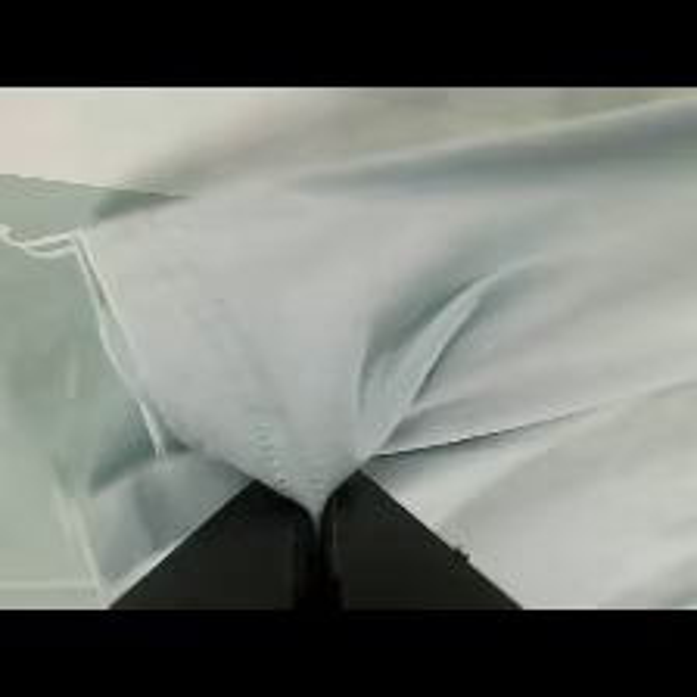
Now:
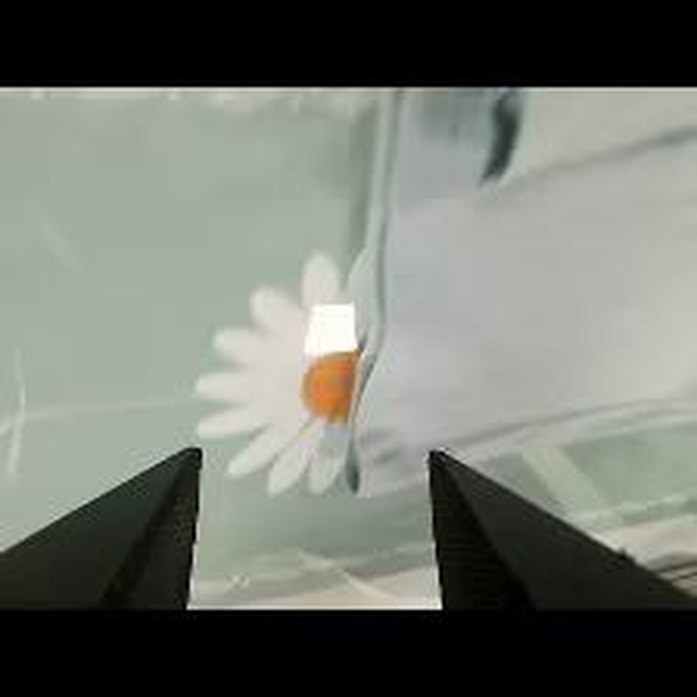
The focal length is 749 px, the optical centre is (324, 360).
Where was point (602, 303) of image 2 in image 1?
[549, 493]
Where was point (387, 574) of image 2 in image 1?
out of view
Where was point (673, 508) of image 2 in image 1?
out of view
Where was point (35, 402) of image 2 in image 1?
out of view
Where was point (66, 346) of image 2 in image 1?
out of view
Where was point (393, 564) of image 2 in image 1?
out of view
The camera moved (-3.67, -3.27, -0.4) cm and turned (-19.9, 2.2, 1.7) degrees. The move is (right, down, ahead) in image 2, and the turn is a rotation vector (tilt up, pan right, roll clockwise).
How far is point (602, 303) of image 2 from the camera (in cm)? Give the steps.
Same point in image 1: (549, 493)
Lens distortion: small
Without the rotation = (549, 493) rotated by (19.9, -2.2, -1.7) degrees = (518, 224)
Parallax in x = 518 - 602 = -84 px
Pixels from centre = 518 - 324 = 194 px
Depth = (focal length * move right - pixels from centre * move ahead) / parallax = (749 * (-3.67) - 194 * (-0.4)) / (-84) = (-2748.83 - (-77.6)) / (-84) = -2671.23 / (-84) = 31.8 cm
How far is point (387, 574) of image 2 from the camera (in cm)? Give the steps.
Same point in image 1: out of view, so can't triangulate
Depth ~ 38.2 cm
